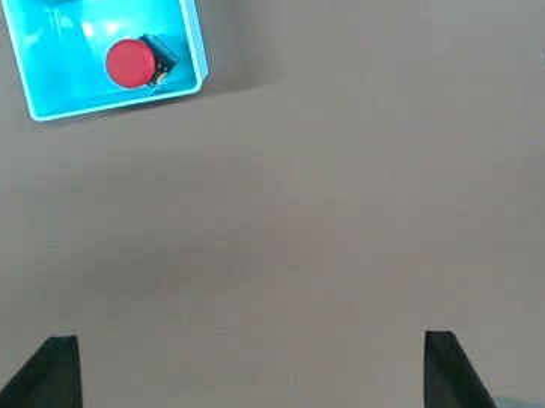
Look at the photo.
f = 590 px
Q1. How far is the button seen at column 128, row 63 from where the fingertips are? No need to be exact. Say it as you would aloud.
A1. thirty-three centimetres

